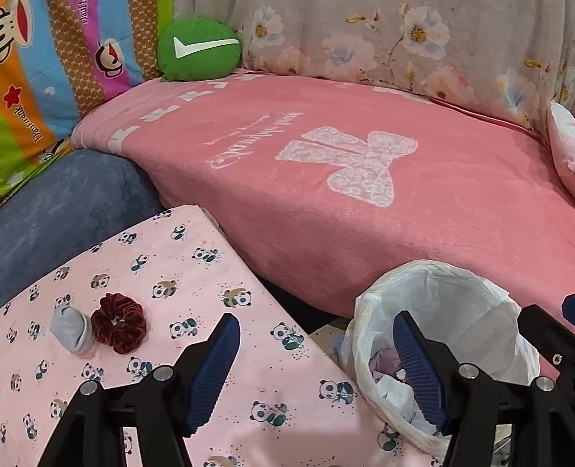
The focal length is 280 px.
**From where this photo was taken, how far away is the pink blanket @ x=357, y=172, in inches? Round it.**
17

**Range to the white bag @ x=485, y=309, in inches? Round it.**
12

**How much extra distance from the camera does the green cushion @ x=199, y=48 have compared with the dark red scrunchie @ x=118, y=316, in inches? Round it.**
24

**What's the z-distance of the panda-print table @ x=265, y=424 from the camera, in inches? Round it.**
9

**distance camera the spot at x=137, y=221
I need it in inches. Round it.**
27

